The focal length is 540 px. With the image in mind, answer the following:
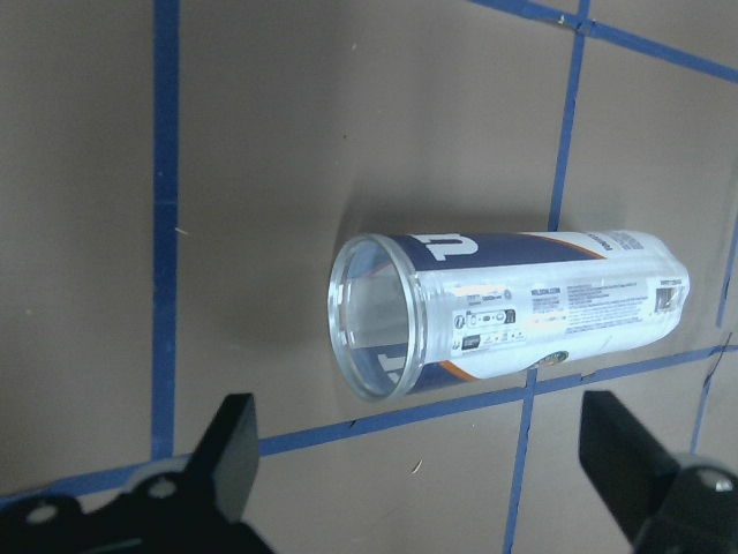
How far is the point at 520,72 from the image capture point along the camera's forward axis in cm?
32.2

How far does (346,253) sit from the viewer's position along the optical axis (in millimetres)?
274

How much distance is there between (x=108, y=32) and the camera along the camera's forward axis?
21.2 cm

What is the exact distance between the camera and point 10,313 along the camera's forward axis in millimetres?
214

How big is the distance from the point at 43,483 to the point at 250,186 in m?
0.158

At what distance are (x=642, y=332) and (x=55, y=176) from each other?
307 mm

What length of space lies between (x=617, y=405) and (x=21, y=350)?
0.726 ft

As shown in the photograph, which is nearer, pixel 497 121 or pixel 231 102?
pixel 231 102

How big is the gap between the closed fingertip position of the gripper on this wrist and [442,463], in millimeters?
214

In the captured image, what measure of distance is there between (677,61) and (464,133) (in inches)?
8.04

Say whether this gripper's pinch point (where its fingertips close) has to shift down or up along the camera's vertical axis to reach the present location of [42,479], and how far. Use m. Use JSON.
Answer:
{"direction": "down", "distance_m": 0.050}

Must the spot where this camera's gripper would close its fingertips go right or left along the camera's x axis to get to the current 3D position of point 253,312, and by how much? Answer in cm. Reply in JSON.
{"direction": "left", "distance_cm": 7.3}

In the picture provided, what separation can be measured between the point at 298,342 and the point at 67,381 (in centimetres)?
10.5

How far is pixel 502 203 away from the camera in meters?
0.335

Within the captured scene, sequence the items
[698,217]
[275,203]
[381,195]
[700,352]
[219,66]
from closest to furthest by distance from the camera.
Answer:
[219,66] < [275,203] < [381,195] < [698,217] < [700,352]

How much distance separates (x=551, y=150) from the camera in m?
0.347

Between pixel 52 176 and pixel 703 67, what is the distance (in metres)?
0.444

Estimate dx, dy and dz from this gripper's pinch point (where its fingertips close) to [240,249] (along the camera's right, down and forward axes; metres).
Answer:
(-0.077, -0.051, 0.097)

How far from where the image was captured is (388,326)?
268 mm

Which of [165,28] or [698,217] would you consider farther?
[698,217]

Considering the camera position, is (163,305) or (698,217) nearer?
(163,305)

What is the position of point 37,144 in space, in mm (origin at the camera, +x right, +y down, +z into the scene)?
(-131, -50, 207)

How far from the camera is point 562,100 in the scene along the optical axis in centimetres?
34.3

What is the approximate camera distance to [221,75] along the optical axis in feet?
0.776

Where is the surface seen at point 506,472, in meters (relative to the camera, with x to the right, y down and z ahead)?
(0.092, 0.142, 0.388)

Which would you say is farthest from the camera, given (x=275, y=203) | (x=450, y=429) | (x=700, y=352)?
(x=700, y=352)

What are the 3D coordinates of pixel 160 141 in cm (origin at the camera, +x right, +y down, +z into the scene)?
(-9.2, -5.7, 22.9)
